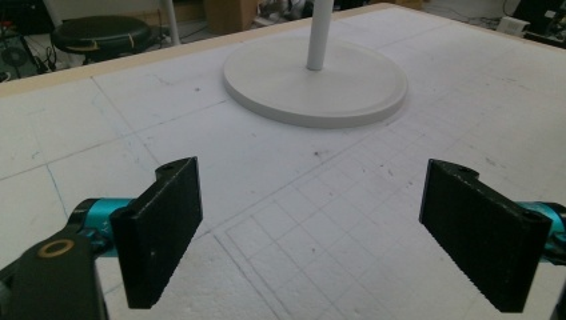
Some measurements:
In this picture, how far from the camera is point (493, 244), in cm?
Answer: ~7.1 cm
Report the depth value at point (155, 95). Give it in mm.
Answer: ~300 mm
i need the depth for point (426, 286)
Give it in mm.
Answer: ~159 mm
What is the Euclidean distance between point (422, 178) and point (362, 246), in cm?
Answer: ~8.8 cm
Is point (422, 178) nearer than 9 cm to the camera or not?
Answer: no
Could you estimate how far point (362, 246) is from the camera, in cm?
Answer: ~17.6 cm
